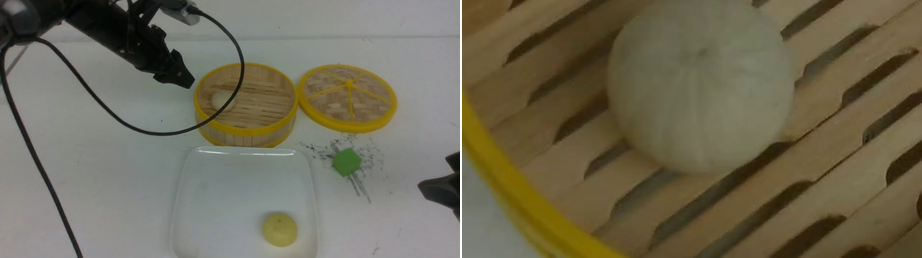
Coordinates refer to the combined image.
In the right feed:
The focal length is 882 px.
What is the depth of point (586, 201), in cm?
25.6
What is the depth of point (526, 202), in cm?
21.8
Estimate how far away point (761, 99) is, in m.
0.24
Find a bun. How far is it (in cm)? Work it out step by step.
Pixel: (701, 80)
Endpoints: (607, 83), (795, 83)
Apparent span = 795 - 607 = 188 px
Real span ≈ 5.3 cm
Distance = focal length × real span / apparent span = 882 × 5.3 / 188 = 24.9 cm
